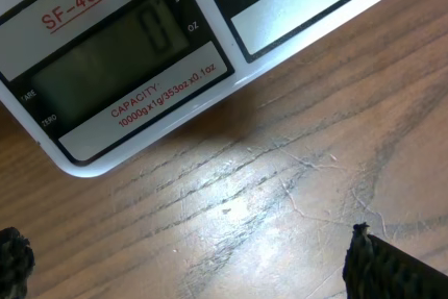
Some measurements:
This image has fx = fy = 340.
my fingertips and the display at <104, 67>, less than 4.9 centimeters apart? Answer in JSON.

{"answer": false}

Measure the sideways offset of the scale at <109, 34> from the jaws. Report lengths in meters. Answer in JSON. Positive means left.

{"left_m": 0.026}

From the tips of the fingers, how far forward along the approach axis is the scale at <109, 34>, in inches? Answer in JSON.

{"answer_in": 1.7}

